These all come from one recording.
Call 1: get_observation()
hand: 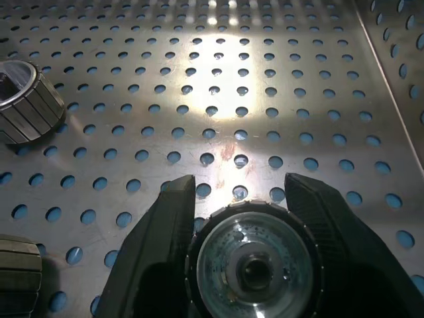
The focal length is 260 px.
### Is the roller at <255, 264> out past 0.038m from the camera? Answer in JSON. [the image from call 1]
{"estimate": true}

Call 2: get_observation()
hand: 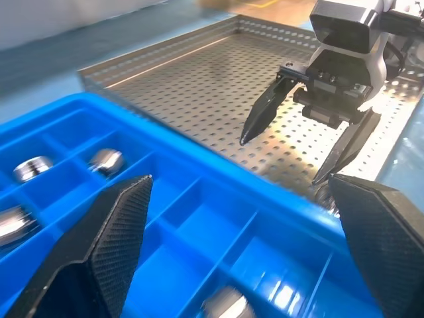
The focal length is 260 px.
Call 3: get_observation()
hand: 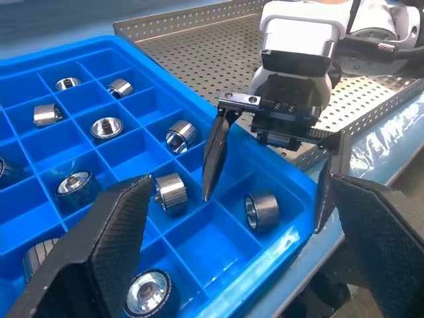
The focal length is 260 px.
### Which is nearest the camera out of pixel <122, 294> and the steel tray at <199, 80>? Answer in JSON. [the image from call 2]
{"estimate": "pixel <122, 294>"}

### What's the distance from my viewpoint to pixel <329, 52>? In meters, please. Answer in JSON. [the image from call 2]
{"estimate_m": 0.213}

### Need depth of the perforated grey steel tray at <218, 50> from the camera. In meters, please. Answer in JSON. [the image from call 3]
{"estimate_m": 0.488}

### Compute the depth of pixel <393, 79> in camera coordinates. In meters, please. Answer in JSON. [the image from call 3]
{"estimate_m": 0.452}

